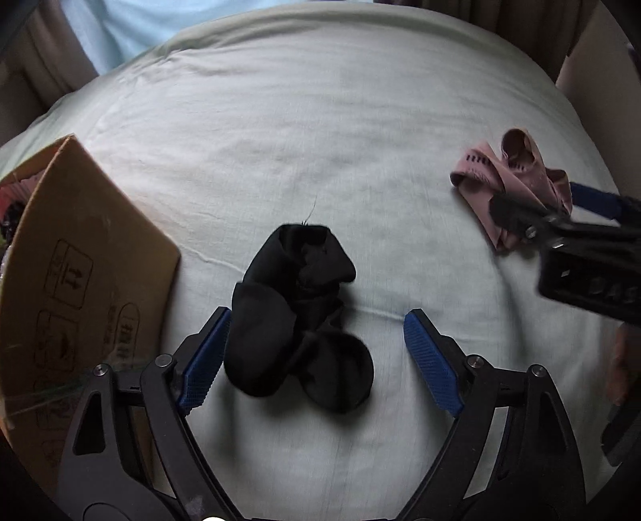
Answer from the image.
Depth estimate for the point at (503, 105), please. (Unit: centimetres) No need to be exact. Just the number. 18
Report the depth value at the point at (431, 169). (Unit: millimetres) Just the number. 150
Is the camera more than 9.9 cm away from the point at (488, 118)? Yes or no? yes
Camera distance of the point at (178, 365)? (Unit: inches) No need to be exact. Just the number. 3
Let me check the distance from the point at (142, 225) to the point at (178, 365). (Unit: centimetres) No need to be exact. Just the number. 7
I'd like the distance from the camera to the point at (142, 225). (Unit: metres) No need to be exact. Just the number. 0.10
